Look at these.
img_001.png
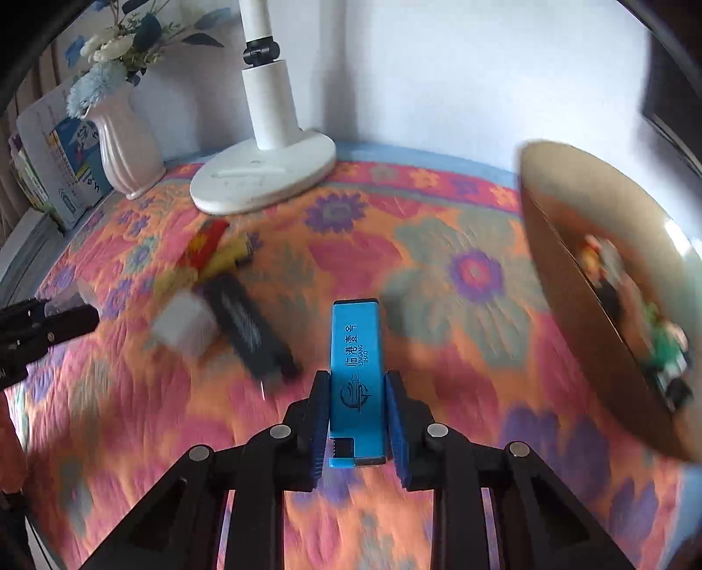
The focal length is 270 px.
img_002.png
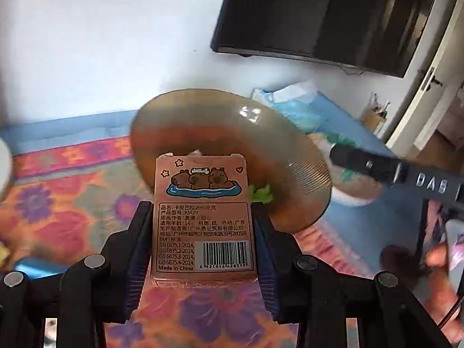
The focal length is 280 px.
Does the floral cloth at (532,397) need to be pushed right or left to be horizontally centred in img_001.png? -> left
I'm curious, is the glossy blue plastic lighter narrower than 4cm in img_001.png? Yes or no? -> yes
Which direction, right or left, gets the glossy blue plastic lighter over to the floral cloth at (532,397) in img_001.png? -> right
